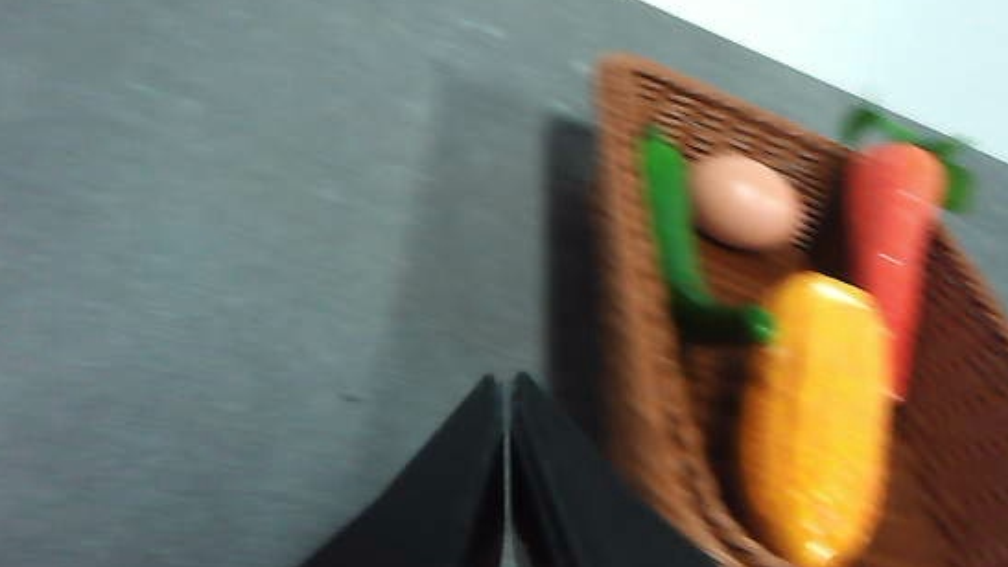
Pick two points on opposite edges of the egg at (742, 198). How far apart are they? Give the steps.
True span ≈ 4.2 cm
Edges: (721, 242), (760, 164)
Span in the image = √((760 - 721)² + (242 - 164)²) = 87 px
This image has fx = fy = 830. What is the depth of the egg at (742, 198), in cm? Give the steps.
Distance = focal length × true span / span in the image = 830 × 4.2 / 87 = 40.1 cm
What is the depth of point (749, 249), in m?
0.407
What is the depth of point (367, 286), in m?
0.303
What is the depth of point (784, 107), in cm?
66.5
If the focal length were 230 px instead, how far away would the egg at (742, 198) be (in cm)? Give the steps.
Distance = focal length × true span / span in the image = 230 × 4.2 / 87 = 11.1 cm
